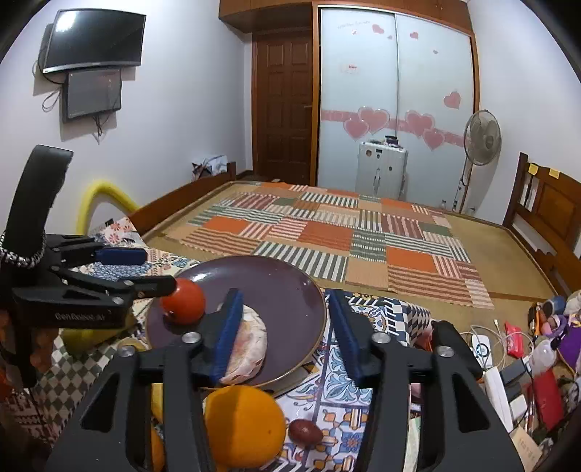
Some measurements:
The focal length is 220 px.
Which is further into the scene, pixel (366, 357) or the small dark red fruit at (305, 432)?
The small dark red fruit at (305, 432) sits farther back.

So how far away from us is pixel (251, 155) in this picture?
Roughly 9.2 ft from the viewpoint.

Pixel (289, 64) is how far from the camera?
The camera is 6.8 ft from pixel (289, 64).

